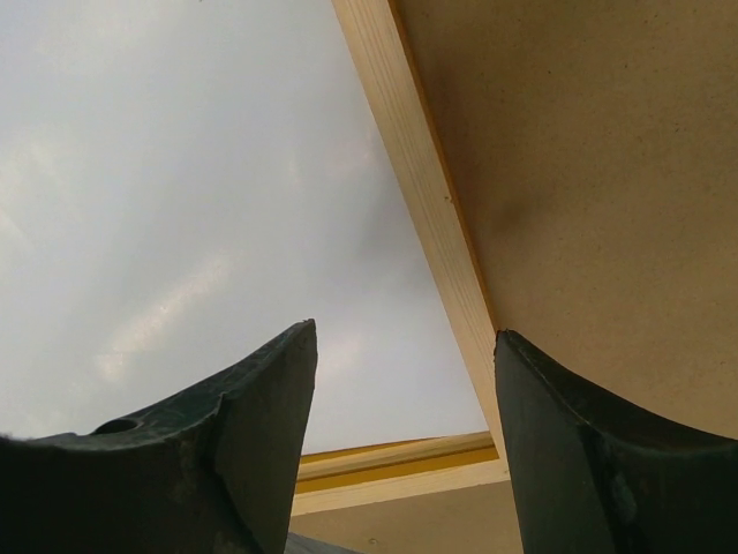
Where along the depth axis is the brown backing board at pixel (669, 208), counting from the camera? (in inches) Answer: 6.7 inches
depth from camera for point (248, 421)
(in inches) Answer: 3.6 inches
How far is point (474, 84) from me, looking through this camera? (in inches) Answer: 6.4 inches
Compute the depth of point (61, 157) in camera coordinates. (in inches) Answer: 7.8 inches
At what distance from the camera does point (113, 216) appear? (in inches) Answer: 8.1 inches
In the actual world, the brown backing board at pixel (669, 208) is how far from point (359, 426)? (in inches) Answer: 6.6 inches
the depth at point (359, 426)? (in inches) Answer: 9.6 inches
How far does the camera sit from point (431, 207)? (in inches) Answer: 7.2 inches
